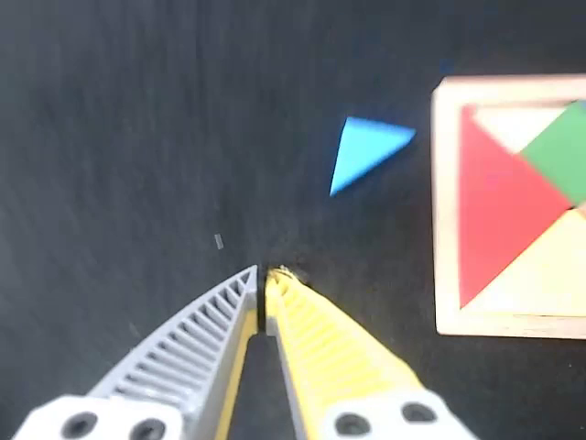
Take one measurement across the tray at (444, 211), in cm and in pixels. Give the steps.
Physical size ~ 12.4 cm
Opposite edges: (508, 76), (508, 336)
Apparent size = 336 - 76 = 260 px
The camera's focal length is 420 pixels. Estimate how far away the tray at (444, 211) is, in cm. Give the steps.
Depth = focal length * physical size / apparent size = 420 * 12.4 / 260 = 20.0 cm
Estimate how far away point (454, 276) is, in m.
0.195
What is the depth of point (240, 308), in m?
0.109
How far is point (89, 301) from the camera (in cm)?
23.7
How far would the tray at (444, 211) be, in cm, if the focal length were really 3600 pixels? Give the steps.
Depth = focal length * physical size / apparent size = 3600 * 12.4 / 260 = 171.7 cm
